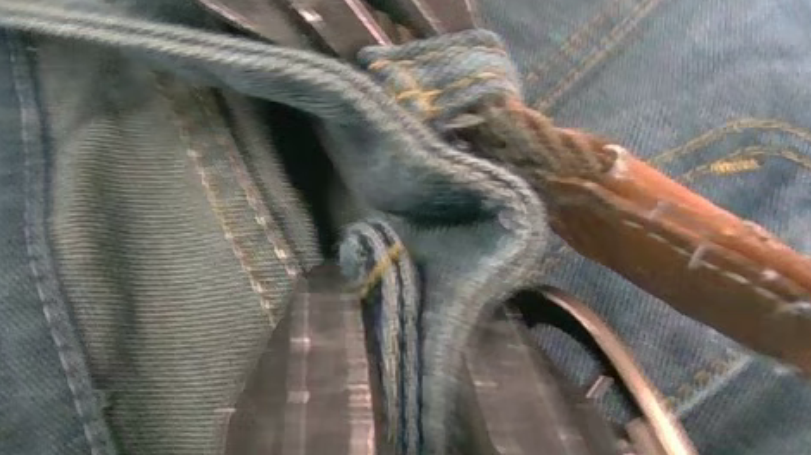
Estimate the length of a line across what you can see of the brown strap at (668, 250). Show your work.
True size ≈ 1.3 cm
Endpoints: (646, 290), (699, 197)
Size in pixels = √((699 − 646)² + (290 − 197)²) = 107 px
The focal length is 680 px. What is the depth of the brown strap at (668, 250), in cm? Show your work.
Distance = focal length × true size / size in pixels = 680 × 1.3 / 107 = 8.3 cm
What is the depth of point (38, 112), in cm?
14.0
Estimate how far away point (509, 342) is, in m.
0.075
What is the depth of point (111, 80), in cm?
14.0
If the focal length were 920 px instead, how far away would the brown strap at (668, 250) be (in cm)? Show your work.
Distance = focal length × true size / size in pixels = 920 × 1.3 / 107 = 11.2 cm
